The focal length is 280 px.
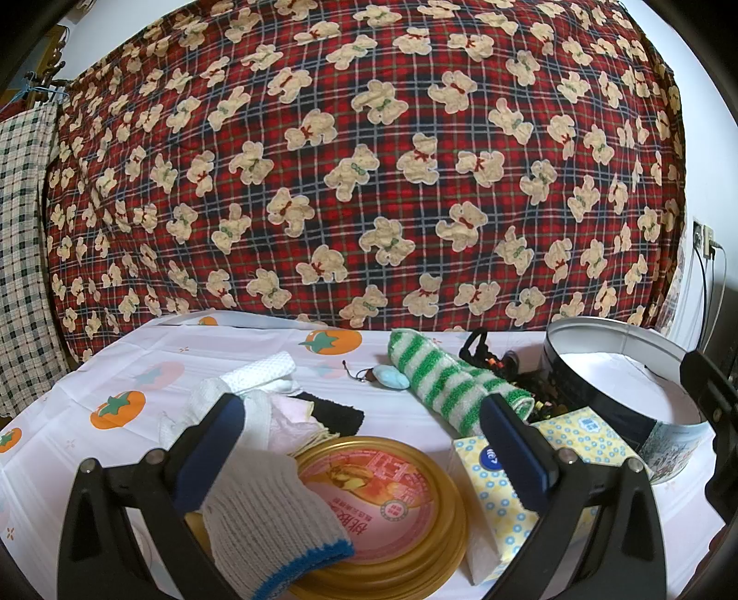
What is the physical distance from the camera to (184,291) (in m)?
0.476

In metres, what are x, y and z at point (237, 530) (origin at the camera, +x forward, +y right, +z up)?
(0.083, -0.051, -0.088)

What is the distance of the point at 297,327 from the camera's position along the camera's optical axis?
47.1 centimetres

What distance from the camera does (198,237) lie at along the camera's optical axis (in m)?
0.406

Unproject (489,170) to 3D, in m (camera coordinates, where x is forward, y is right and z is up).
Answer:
(0.333, 0.183, 0.207)

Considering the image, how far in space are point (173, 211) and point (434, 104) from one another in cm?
45.8

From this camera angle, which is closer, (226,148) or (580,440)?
(580,440)

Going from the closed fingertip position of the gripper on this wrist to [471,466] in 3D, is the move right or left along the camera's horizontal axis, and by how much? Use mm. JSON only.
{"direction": "right", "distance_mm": 64}

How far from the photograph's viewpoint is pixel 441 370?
0.901ft

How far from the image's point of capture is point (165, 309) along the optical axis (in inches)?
20.56

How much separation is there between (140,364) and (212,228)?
0.825ft

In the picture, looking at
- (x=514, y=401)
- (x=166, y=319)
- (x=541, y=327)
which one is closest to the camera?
(x=514, y=401)

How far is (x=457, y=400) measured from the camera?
23.3 centimetres

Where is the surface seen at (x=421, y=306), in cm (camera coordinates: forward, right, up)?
(43.6, 9.5, 1.4)

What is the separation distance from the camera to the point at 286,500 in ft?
0.328

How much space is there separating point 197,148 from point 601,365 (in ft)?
2.355

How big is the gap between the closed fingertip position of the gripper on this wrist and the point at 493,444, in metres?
0.066

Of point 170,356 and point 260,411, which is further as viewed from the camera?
point 170,356

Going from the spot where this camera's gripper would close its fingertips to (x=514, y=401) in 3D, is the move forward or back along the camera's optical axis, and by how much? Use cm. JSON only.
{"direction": "forward", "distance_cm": 6.6}

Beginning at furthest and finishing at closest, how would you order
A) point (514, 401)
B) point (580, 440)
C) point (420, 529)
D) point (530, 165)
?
point (530, 165), point (514, 401), point (580, 440), point (420, 529)

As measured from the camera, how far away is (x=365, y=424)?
255 millimetres

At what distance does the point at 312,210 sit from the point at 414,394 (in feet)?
0.920

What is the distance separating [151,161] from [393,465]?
0.594m

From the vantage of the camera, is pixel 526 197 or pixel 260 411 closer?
pixel 260 411

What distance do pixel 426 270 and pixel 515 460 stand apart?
34.9 centimetres

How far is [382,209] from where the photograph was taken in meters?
0.375

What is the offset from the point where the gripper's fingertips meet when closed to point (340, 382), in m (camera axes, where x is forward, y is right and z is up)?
(0.196, -0.024, -0.044)
